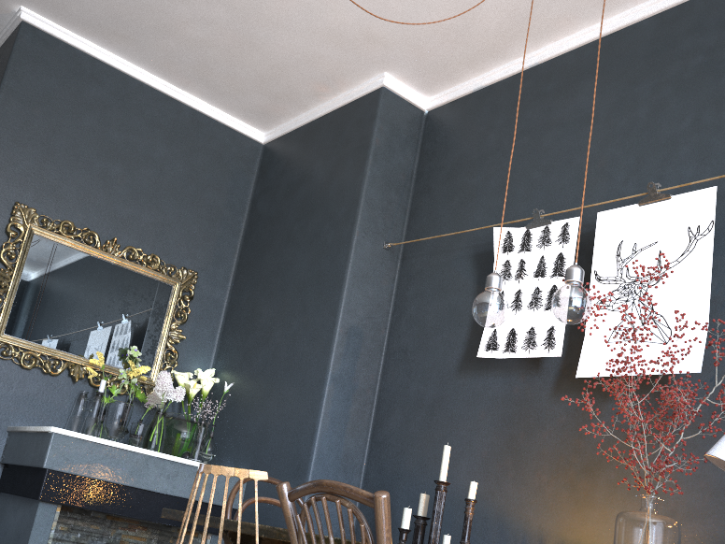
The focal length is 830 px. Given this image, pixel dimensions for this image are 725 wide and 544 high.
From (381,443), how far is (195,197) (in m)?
1.84

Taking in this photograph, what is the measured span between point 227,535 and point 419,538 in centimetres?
85

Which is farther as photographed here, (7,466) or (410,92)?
(410,92)

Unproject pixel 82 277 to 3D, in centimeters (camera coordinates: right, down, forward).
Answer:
(-143, 3, 416)

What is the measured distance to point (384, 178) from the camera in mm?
4133

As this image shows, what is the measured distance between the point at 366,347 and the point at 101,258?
1.47 m

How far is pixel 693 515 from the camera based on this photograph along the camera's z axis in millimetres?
2556

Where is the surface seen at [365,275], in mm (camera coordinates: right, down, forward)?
(15, 16, 3961)

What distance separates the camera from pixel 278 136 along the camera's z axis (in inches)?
194

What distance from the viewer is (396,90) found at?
4.25 metres

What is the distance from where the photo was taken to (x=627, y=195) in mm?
3190

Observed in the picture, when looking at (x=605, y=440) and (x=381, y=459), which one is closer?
(x=605, y=440)

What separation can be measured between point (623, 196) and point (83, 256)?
261cm

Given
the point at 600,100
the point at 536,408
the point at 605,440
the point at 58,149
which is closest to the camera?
the point at 605,440

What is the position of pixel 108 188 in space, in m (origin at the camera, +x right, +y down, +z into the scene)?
(-1.34, -0.44, 4.35)

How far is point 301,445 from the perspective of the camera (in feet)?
12.1

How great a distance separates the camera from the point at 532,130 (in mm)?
3718

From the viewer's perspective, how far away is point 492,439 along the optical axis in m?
3.27

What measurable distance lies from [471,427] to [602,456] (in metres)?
0.63

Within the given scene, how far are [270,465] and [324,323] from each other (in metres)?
0.71

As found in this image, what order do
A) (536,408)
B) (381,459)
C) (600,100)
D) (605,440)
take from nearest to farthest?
(605,440)
(536,408)
(600,100)
(381,459)

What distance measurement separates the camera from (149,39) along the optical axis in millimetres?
4266

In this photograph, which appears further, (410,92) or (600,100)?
(410,92)
